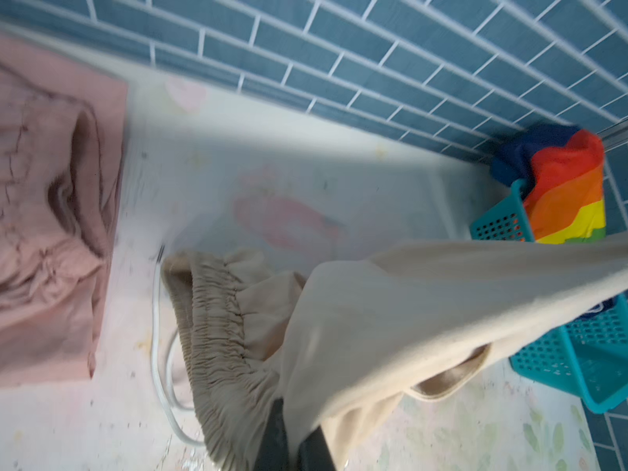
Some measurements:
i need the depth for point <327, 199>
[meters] 0.43 m.
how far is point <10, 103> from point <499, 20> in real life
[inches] 22 in.
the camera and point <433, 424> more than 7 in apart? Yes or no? Yes.
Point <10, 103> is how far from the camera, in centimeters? 23 cm.
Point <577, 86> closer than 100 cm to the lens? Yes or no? Yes.
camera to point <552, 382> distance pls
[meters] 0.46 m.
